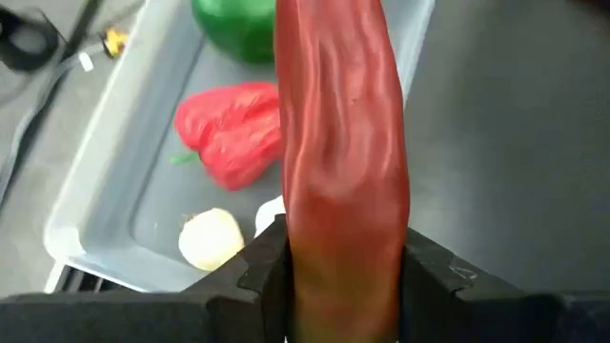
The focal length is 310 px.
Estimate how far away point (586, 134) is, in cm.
23.0
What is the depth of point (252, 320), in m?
0.06
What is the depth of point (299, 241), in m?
0.08
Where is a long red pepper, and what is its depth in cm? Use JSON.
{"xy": [346, 179], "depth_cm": 7.5}
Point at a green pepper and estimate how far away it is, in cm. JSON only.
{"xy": [235, 22], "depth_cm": 20.7}
